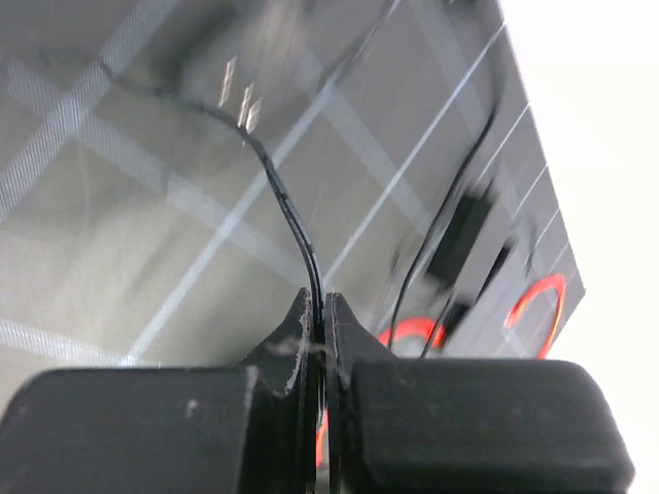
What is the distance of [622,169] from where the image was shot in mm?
466

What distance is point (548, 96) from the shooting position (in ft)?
1.431

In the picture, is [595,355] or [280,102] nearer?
[280,102]

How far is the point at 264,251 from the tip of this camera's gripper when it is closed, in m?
0.143

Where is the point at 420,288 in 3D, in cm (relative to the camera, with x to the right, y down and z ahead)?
(9.5, 4.2, 42.7)

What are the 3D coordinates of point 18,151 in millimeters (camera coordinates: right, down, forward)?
(-141, -44, 180)

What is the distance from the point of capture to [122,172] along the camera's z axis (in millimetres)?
210

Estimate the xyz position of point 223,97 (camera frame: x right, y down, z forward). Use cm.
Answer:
(-6.1, -8.7, 22.9)

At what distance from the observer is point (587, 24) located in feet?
1.112

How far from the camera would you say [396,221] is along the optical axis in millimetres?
363

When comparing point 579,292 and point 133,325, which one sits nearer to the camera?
point 133,325

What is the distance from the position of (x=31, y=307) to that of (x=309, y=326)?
18.0 centimetres

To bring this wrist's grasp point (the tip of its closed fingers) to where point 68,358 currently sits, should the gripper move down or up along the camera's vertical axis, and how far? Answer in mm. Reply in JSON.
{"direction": "down", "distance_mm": 44}

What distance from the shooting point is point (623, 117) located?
0.401 meters

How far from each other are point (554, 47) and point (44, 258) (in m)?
0.444

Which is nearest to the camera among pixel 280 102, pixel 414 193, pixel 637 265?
pixel 280 102

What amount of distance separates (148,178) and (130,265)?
0.051 metres

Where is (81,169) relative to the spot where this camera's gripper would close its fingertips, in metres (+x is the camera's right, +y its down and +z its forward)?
(-0.120, -0.058, 0.049)

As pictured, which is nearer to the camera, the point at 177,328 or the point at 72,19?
the point at 72,19

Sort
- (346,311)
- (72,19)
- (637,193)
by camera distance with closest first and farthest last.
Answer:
1. (346,311)
2. (72,19)
3. (637,193)

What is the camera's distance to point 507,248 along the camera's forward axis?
1.582 ft

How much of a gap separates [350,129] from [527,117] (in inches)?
10.07

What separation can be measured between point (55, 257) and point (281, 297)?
0.152m

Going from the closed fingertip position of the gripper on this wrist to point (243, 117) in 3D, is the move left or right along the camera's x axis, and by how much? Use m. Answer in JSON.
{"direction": "left", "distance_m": 0.049}

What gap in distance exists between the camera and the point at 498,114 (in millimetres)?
405

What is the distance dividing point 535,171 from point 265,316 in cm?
38.7

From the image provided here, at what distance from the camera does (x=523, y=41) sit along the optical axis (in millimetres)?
388
